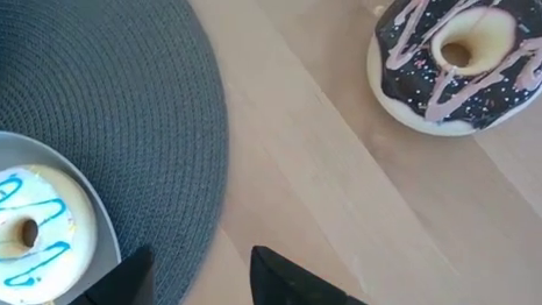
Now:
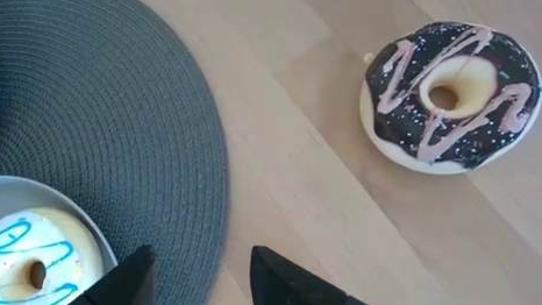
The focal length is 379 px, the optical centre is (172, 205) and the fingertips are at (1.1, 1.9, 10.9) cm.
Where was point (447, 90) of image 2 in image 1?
[460, 46]
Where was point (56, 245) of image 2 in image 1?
[48, 202]
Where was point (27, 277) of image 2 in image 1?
[18, 235]
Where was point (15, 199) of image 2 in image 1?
[7, 155]
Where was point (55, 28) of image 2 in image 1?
out of view
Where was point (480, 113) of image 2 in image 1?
[495, 69]
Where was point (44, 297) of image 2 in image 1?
[36, 255]
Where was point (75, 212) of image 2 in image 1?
[68, 169]
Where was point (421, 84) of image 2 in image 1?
[434, 38]
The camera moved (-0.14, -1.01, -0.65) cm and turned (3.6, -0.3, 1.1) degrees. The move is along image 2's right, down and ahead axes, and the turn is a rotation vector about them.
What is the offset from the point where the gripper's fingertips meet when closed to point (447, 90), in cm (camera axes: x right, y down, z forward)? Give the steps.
Same point in image 1: (460, 46)
Lens distortion: small
Without the rotation = (460, 46) rotated by (-3.6, 0.3, -1.1) degrees = (453, 67)
Parallax in y = 67 - 90 = -23 px
Pixels from centre = 67 - 205 = -138 px
Depth = (focal length * move down - pixels from centre * move ahead) / parallax = (379 * (-1.01) - (-138) * (-0.65)) / (-23) = (-382.79 - 89.7) / (-23) = -472.49 / (-23) = 20.5 cm
Right of the camera: about 15.0 cm
Down from the camera: about -6.3 cm
From the fingertips = (right, down, depth) - fingertips = (15.0, -6.3, 20.5) - (1.1, 1.9, 10.9) = (13.9, -8.2, 9.6) cm
Between the fingers? no
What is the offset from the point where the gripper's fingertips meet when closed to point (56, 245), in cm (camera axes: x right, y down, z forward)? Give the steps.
Same point in image 1: (48, 202)
Lens distortion: small
Without the rotation = (48, 202) rotated by (-3.6, 0.3, -1.1) degrees = (50, 228)
Parallax in y = 228 - 245 = -17 px
Pixels from centre = 228 - 205 = 23 px
Depth = (focal length * move down - pixels from centre * move ahead) / parallax = (379 * (-1.01) - 23 * (-0.65)) / (-17) = (-382.79 - (-14.95)) / (-17) = -367.84 / (-17) = 21.6 cm
Right of the camera = (x - centre x) * depth / focal length = (56 - 172) * 21.6 / 379 = -6.6 cm
Down from the camera = (y - centre y) * depth / focal length = (245 - 205) * 21.6 / 379 = 2.3 cm
From the fingertips = (right, down, depth) - fingertips = (-6.6, 2.3, 21.6) - (1.1, 1.9, 10.9) = (-7.7, 0.4, 10.7) cm
Between the fingers? no
